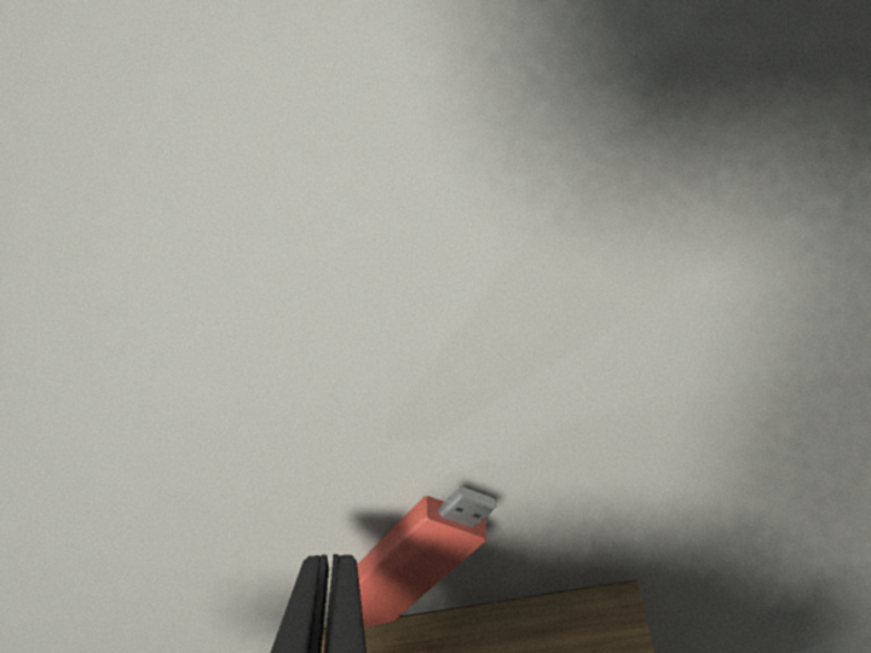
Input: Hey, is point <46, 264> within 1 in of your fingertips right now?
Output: no
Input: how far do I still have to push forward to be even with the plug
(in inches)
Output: roughly 0.3 in
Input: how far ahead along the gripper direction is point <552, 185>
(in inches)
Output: roughly 0.5 in
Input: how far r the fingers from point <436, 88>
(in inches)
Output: roughly 3.2 in
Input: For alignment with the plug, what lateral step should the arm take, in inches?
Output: right by 0.6 in
